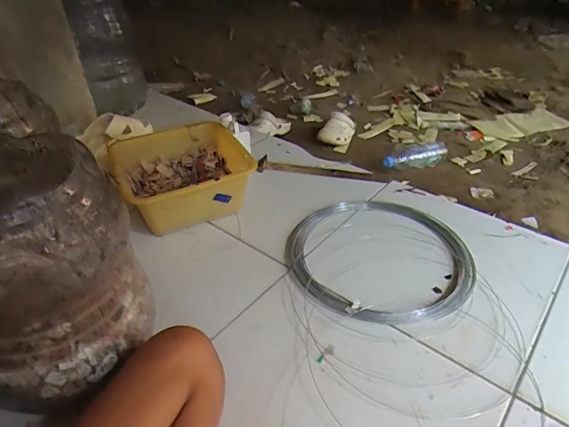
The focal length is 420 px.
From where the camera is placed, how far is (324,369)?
62.3 cm

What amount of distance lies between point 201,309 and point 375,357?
286mm

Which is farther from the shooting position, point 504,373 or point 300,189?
point 300,189

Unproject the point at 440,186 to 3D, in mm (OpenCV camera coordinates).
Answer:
(444, -75, 1191)

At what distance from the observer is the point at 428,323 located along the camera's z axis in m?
0.676

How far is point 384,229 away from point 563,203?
0.588 metres

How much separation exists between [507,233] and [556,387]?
34.4 cm

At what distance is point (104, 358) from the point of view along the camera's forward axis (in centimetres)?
52.3

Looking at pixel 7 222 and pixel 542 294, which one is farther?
pixel 542 294

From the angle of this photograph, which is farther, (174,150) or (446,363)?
(174,150)

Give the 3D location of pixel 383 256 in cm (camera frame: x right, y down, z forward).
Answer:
(18.4, 8.0, 77.8)

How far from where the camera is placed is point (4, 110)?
1.943 feet

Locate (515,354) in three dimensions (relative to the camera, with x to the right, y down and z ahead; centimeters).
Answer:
(34.7, 21.2, 63.1)

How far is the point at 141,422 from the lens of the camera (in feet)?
1.444

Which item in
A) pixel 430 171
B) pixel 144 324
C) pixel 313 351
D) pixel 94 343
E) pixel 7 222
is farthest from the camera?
pixel 430 171

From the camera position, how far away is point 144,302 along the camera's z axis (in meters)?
0.579

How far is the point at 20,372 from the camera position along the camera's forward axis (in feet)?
1.592

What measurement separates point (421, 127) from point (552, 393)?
1.116 metres

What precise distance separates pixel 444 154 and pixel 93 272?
1.127 m

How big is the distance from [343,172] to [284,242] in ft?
0.916

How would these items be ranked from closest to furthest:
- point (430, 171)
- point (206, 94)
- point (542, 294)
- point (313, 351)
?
1. point (313, 351)
2. point (542, 294)
3. point (430, 171)
4. point (206, 94)

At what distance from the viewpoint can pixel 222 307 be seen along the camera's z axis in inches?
27.37

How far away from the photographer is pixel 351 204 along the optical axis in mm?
921
